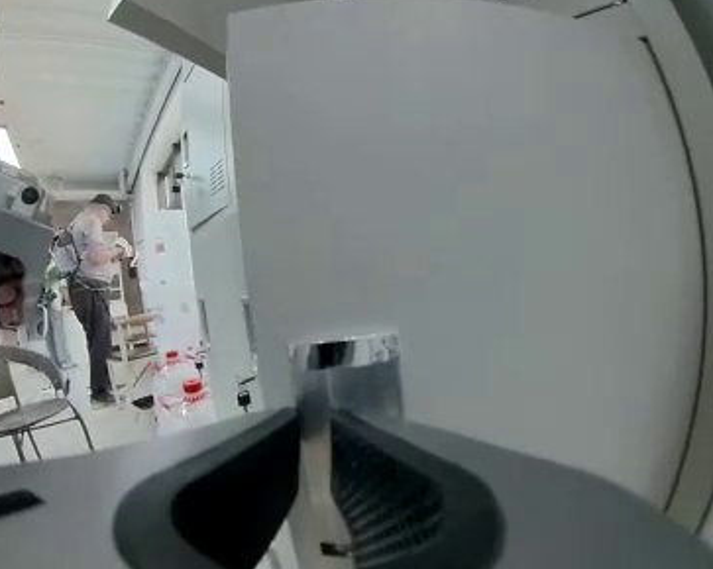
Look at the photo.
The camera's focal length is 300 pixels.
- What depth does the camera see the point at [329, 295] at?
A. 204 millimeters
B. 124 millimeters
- B
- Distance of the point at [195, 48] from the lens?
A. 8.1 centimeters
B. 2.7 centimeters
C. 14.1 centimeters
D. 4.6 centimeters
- C
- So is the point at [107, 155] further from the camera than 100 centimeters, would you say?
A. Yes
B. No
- A
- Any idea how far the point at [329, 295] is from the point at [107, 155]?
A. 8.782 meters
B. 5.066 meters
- B
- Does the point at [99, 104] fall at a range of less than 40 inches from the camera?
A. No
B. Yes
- A
